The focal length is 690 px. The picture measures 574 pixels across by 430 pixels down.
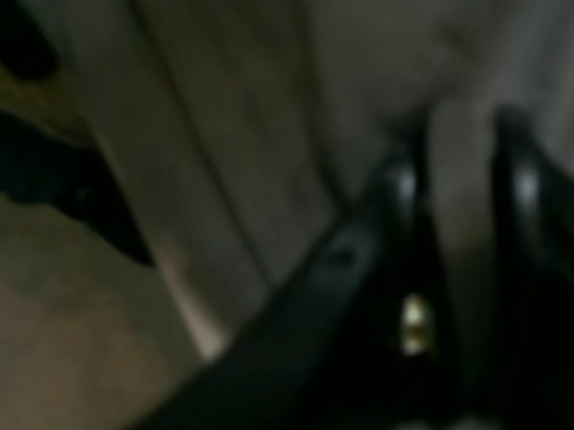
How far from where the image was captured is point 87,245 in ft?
3.56

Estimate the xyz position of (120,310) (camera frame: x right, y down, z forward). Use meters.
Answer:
(-0.211, 0.130, 1.040)

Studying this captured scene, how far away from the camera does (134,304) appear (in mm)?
1034

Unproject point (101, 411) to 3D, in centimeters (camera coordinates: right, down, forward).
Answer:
(-23.0, 26.0, 102.0)

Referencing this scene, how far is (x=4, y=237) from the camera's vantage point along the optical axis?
1.14 metres

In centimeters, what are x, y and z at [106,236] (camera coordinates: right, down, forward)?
(-22.7, 2.8, 103.0)

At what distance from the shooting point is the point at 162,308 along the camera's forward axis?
1.01 meters

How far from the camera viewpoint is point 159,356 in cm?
100.2

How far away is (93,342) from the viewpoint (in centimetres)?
104.8

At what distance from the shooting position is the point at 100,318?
105.1cm

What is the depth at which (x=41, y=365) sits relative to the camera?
1.07 m

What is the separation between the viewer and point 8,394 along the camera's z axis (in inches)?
42.76
